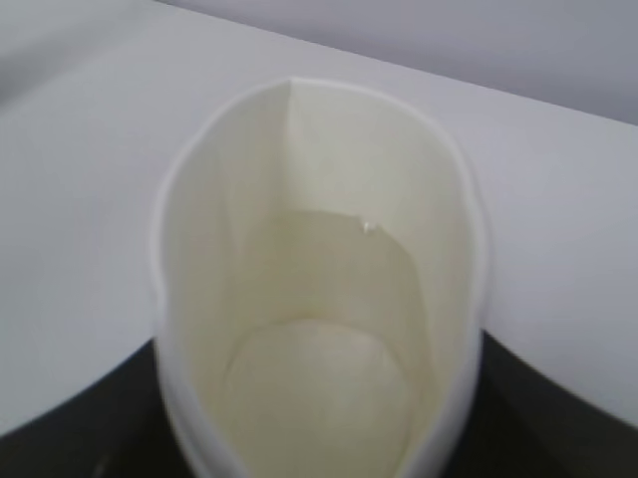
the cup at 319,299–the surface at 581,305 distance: 91mm
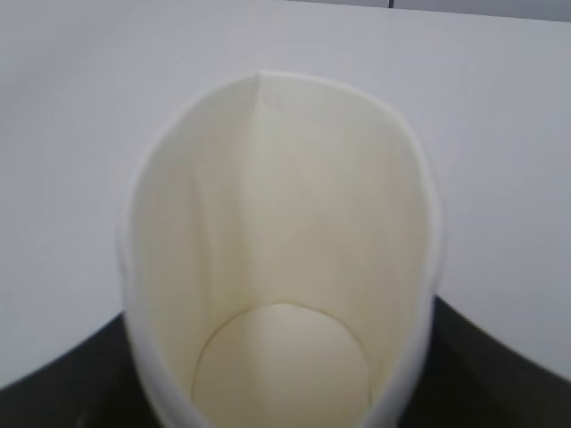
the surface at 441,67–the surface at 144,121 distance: 190mm
